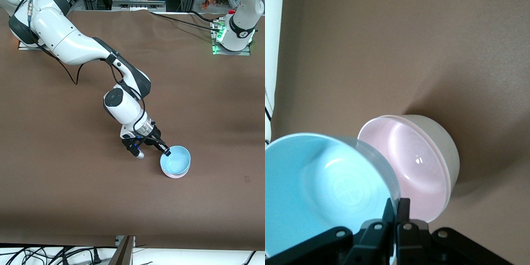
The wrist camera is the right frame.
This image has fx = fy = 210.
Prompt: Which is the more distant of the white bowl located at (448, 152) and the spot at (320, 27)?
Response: The spot at (320, 27), I'd say.

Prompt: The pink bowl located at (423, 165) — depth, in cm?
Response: That's 25.2 centimetres.

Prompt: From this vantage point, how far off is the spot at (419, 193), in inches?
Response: Estimated at 10.0 inches.

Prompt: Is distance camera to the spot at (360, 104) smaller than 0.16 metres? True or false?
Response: false

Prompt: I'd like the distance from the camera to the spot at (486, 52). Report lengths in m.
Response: It's 0.178 metres away.

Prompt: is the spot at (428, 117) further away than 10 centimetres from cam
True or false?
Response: true

